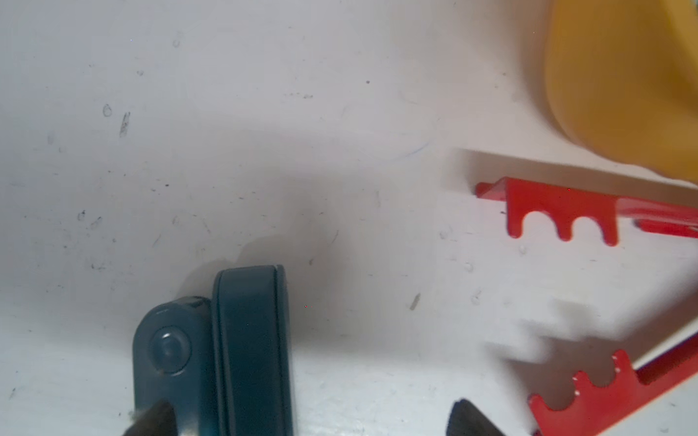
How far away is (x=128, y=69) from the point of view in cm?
14.9

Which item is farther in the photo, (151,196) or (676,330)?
(676,330)

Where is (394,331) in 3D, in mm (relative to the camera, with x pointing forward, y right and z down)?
(153, 20, 49)

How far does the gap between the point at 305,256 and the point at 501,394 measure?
0.106 metres

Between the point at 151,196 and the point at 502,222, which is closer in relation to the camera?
the point at 151,196

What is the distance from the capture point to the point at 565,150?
174mm

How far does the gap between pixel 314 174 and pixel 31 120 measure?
13.6 cm

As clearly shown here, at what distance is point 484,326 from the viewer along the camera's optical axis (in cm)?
15.9

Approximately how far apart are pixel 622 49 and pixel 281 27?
0.445ft

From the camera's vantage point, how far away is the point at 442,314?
0.515ft

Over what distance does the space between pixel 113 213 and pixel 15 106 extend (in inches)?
2.69

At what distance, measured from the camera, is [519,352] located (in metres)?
0.160

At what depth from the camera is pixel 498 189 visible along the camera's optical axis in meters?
0.152

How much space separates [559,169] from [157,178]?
191mm

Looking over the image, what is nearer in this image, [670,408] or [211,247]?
[211,247]

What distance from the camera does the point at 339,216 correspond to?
0.155 metres

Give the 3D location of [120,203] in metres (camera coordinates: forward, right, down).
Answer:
(0.142, -0.107, -0.006)

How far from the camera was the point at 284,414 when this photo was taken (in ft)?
0.378

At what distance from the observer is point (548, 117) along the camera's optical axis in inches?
6.87

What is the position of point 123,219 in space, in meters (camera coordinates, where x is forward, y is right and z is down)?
(0.141, -0.105, 0.001)

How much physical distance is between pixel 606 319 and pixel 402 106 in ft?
0.435
